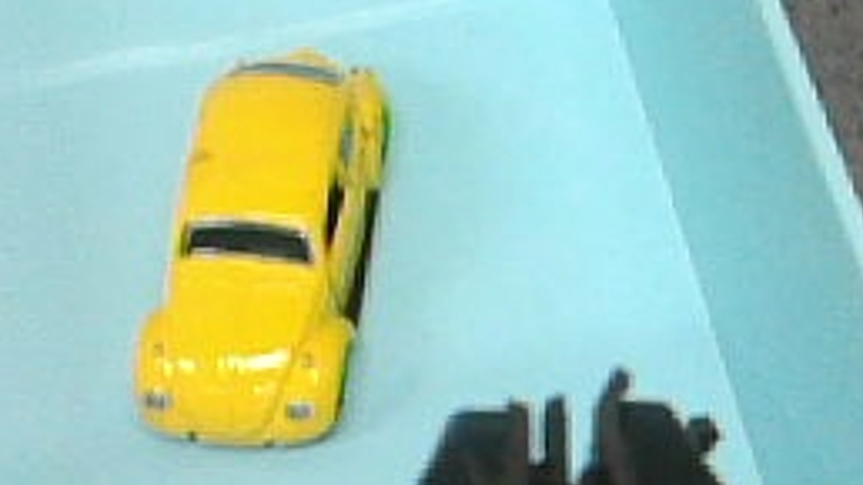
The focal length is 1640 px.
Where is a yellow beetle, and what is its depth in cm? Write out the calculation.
Location: (245, 339)
Endpoints: (226, 441), (300, 50)
Size in pixels = sqrt((300 - 226)**2 + (441 - 50)**2) = 398 px
Physical size ~ 9.5 cm
Distance = focal length * physical size / size in pixels = 1640 * 9.5 / 398 = 39.1 cm
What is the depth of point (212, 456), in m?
0.375
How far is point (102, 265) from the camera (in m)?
0.403
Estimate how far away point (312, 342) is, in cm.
36.3
